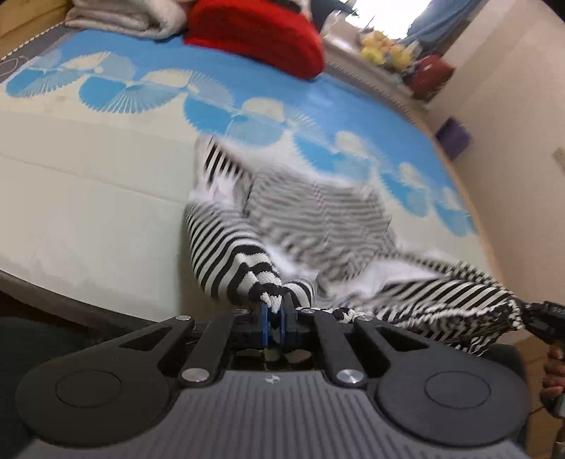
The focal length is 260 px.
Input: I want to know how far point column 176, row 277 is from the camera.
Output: roughly 13.3 inches
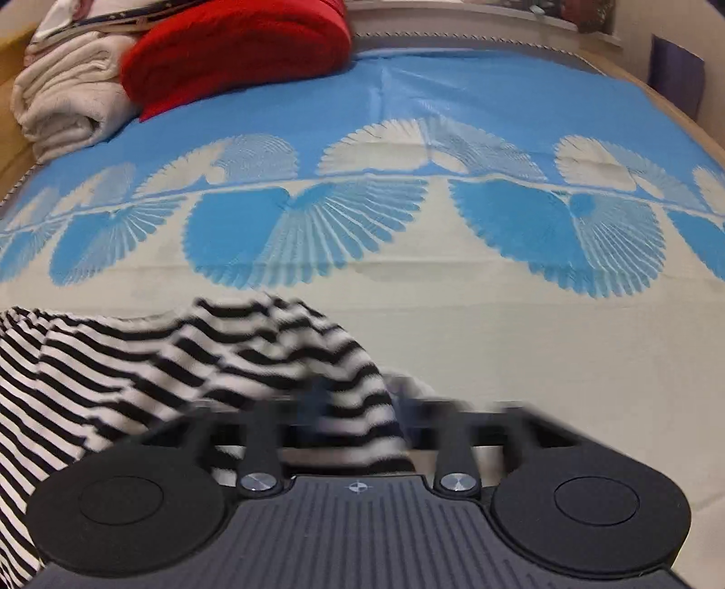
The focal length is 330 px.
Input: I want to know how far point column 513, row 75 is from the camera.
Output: roughly 22.9 inches
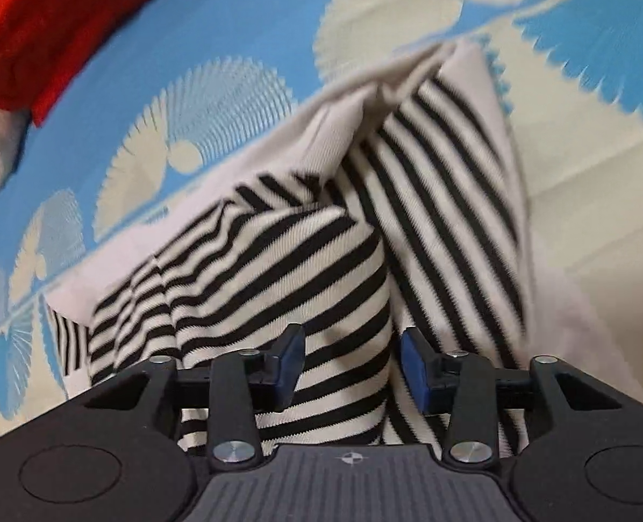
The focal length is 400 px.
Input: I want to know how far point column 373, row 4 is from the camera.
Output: roughly 11.9 inches
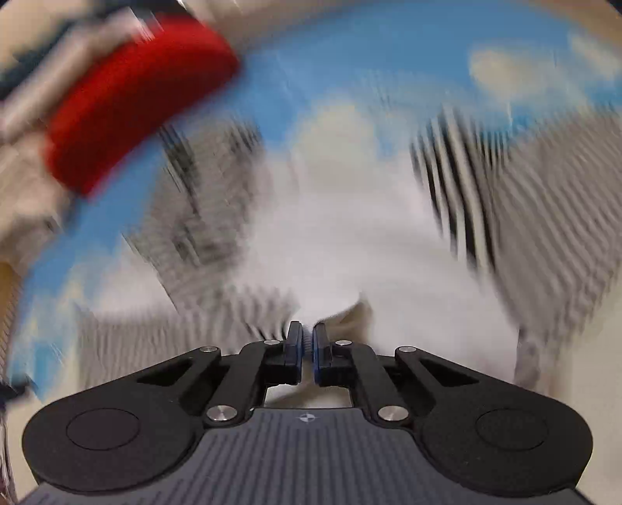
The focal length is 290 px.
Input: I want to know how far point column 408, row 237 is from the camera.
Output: roughly 9.0 inches
